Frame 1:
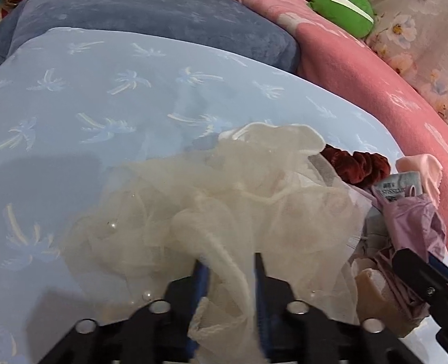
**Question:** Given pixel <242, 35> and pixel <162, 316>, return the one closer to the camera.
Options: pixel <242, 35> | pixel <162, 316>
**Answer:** pixel <162, 316>

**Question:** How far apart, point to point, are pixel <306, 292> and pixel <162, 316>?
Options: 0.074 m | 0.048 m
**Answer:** 0.074 m

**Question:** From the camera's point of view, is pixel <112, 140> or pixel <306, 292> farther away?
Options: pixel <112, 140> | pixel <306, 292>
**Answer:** pixel <112, 140>

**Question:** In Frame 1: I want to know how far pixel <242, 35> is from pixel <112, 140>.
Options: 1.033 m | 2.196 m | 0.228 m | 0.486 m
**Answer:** 0.486 m

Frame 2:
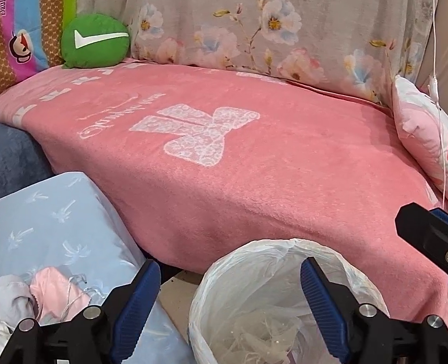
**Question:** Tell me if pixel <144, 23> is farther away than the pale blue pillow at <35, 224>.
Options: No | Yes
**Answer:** Yes

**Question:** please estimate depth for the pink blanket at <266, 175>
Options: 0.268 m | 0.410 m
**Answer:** 0.410 m

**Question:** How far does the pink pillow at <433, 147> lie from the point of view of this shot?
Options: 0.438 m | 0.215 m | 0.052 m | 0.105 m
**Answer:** 0.438 m

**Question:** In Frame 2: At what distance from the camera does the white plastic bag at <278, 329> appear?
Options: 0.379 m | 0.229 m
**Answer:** 0.379 m

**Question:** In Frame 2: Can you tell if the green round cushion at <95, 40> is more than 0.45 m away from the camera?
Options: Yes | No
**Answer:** Yes

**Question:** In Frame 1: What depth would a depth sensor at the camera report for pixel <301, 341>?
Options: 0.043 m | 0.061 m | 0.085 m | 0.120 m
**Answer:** 0.061 m

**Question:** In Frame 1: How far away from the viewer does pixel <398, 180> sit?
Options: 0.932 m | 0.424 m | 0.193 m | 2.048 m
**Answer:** 0.193 m

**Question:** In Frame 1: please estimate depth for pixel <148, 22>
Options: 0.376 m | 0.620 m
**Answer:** 0.376 m

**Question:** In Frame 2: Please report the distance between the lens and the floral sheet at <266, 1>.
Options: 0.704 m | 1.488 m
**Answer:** 0.704 m

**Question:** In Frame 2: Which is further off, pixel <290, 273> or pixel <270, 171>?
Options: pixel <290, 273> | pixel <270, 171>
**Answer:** pixel <270, 171>

